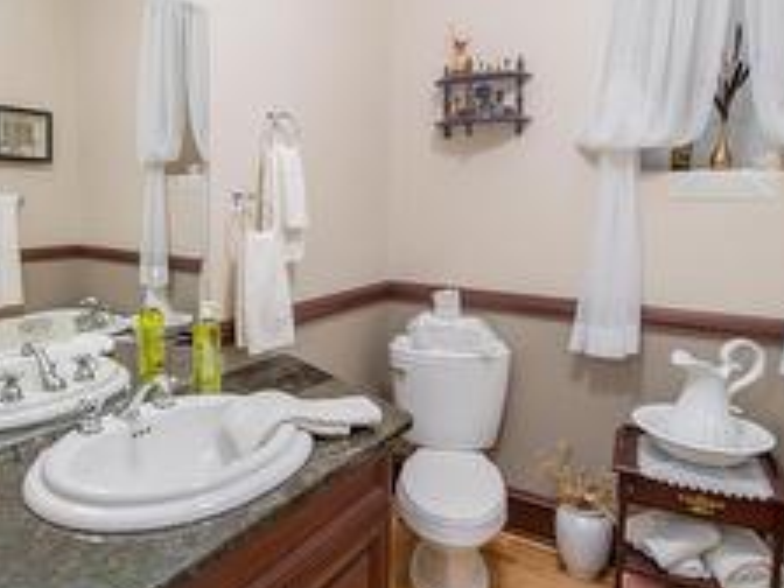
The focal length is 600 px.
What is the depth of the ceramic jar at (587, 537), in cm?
195.9
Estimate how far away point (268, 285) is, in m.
1.760
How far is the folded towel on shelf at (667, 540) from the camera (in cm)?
166.0
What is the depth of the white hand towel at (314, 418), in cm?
126.5
